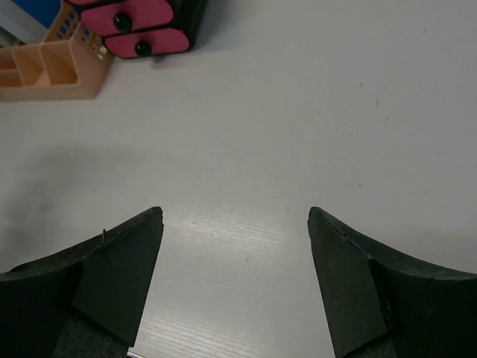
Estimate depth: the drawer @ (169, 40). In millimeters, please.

519 mm

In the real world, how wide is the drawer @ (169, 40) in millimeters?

41 mm

